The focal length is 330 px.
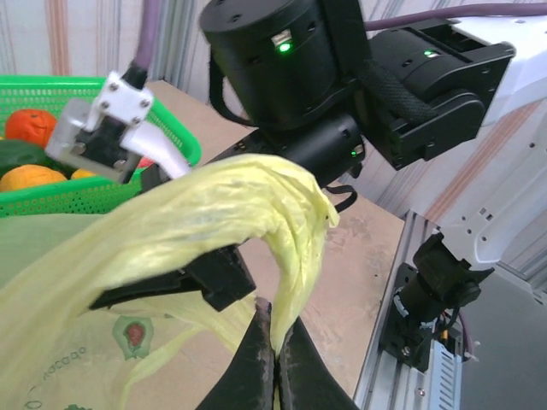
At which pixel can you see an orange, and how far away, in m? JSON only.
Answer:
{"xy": [32, 126], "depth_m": 0.467}

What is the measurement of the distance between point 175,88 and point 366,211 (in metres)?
0.570

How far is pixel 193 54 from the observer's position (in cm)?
86.6

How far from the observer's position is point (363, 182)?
2.650 feet

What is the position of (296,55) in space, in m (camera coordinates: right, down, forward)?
(0.011, -0.063, 0.141)

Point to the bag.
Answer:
(214, 205)

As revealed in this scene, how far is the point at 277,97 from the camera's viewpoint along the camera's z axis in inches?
6.16

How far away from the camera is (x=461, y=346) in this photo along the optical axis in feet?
1.673

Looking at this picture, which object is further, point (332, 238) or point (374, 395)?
point (332, 238)

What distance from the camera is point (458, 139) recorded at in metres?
0.191

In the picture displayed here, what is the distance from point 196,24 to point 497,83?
80.1 centimetres

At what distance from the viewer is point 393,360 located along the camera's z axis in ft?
1.479

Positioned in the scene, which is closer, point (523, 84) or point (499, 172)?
point (523, 84)

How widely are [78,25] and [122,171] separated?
2.159 ft

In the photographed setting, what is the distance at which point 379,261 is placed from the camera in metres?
0.601

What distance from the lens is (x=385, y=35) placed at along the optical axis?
21.5cm

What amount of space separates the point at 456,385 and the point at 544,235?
416 mm

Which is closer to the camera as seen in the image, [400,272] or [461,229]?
[461,229]

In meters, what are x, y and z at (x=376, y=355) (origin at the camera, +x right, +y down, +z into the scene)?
(0.144, 0.207, 0.447)
